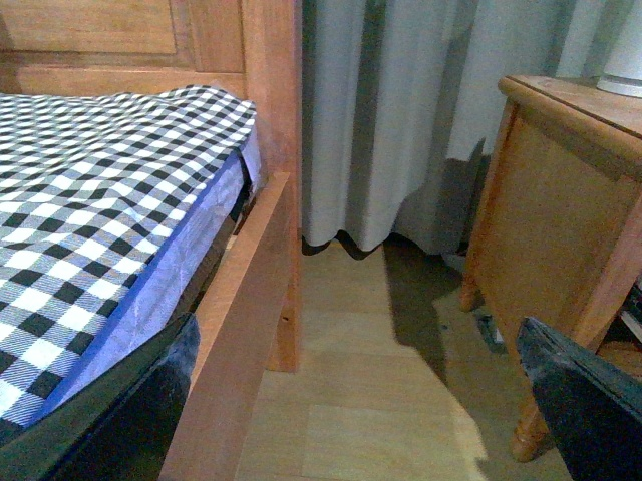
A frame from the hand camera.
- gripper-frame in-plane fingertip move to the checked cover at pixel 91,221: left 13.7cm / down 3.1cm
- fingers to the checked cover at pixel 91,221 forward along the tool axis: 12.3cm
